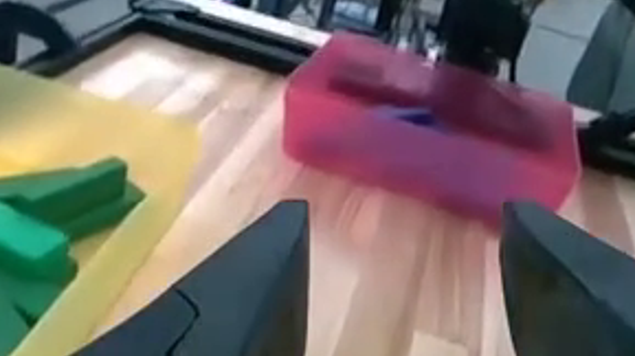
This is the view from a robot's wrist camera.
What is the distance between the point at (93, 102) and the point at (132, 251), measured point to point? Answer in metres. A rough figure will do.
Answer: 0.13 m
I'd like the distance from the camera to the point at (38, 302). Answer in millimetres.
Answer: 396 mm
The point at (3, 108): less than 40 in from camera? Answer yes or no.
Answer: Yes
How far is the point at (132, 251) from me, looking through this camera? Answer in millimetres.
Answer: 428 mm
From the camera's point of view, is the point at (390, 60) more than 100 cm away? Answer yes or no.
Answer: No
